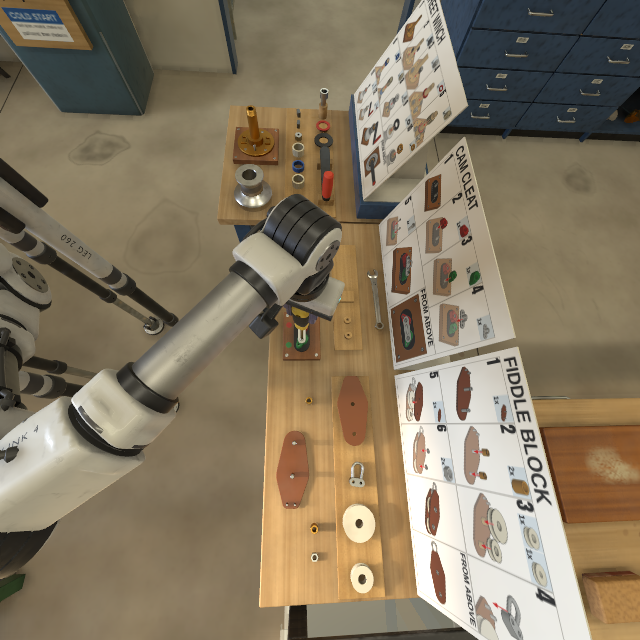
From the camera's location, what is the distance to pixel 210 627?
115.5 cm

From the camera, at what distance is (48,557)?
1197 mm

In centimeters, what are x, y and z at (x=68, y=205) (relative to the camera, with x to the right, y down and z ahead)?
(-151.7, -69.1, 175.7)

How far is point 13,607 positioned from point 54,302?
51.36 inches

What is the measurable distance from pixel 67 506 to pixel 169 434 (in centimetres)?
130.9

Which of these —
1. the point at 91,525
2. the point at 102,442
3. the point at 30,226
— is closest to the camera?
the point at 102,442

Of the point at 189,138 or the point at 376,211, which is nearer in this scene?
the point at 376,211

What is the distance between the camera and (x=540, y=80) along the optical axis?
178.3 cm

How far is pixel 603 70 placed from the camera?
1.738 metres

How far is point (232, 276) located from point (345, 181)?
2.480ft

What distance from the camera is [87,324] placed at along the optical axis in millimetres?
1525

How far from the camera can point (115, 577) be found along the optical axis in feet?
3.900

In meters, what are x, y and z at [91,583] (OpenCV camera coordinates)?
(-0.924, 1.066, 1.178)

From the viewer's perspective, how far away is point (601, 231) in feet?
6.369

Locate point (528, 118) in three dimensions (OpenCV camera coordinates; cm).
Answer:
(143.7, -138.9, 200.8)

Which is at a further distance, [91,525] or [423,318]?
[91,525]

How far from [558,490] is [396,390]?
1.214 feet

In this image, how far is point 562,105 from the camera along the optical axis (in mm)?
1929

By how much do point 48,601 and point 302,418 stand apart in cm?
144.9

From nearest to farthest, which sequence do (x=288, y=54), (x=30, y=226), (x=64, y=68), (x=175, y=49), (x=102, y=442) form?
(x=102, y=442), (x=30, y=226), (x=64, y=68), (x=175, y=49), (x=288, y=54)

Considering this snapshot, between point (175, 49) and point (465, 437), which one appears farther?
point (175, 49)

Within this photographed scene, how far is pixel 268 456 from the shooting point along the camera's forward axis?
63.0 centimetres

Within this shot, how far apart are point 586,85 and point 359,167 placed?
2.094 meters
